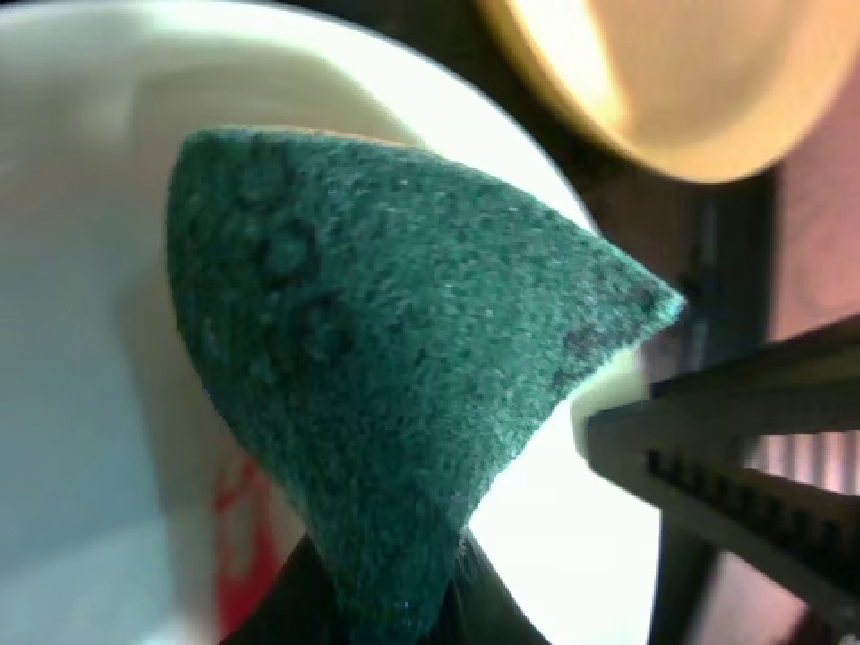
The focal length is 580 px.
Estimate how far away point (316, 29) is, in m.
0.10
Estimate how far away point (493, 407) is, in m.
0.07
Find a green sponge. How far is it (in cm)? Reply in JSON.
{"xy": [384, 323], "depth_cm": 7.2}
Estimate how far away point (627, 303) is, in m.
0.08
